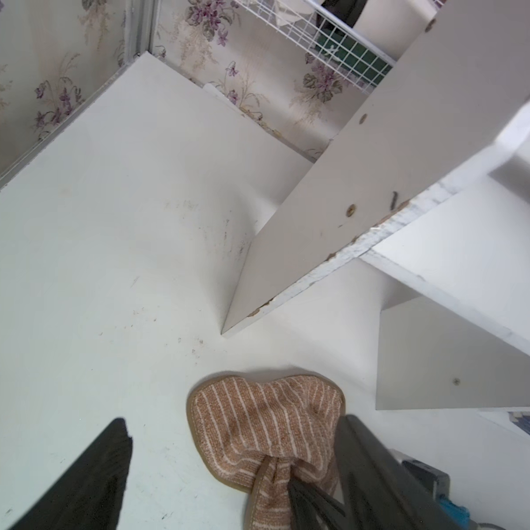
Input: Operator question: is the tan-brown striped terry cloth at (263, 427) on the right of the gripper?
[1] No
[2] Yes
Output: 2
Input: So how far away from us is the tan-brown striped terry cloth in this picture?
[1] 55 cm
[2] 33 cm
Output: 2
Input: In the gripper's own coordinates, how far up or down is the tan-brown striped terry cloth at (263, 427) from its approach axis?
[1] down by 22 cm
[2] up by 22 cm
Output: 1
